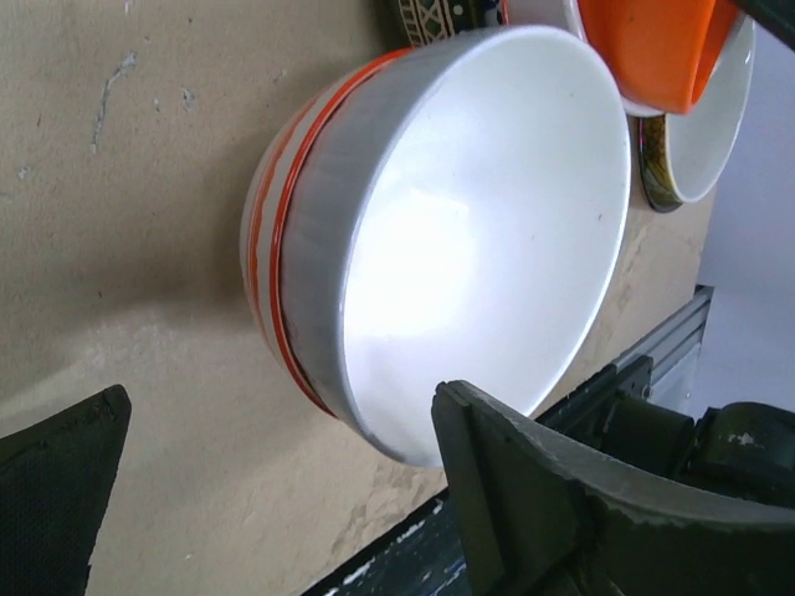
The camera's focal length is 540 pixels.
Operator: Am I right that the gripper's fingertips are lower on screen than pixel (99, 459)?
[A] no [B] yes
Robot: A
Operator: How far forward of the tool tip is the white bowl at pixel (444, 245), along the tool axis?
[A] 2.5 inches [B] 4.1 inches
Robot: A
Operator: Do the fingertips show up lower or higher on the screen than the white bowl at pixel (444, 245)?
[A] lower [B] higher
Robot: A
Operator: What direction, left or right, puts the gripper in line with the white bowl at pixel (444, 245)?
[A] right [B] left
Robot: A
